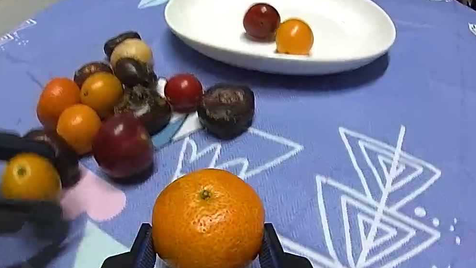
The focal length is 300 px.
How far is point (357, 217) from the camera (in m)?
0.155
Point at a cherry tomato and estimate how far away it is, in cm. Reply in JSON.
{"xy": [182, 91], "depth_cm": 21.8}
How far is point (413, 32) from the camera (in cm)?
29.6
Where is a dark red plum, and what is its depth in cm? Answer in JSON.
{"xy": [122, 144], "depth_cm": 17.2}
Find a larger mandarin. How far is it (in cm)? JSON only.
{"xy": [207, 223], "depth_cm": 10.0}
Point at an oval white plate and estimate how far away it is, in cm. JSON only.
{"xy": [350, 40], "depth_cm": 27.7}
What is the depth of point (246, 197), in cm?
10.9
